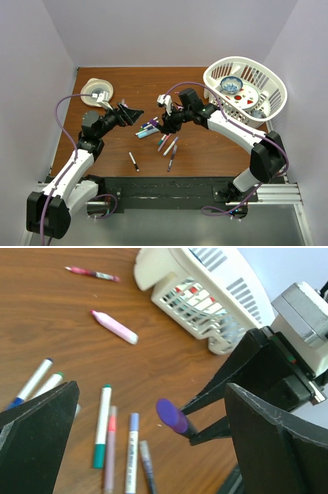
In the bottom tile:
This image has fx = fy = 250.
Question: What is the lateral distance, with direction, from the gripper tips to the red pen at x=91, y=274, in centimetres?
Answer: left by 13

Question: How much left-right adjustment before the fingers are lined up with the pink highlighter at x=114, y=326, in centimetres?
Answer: left by 8

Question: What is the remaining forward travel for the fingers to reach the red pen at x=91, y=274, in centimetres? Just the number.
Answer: 36

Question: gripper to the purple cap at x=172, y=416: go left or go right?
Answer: right

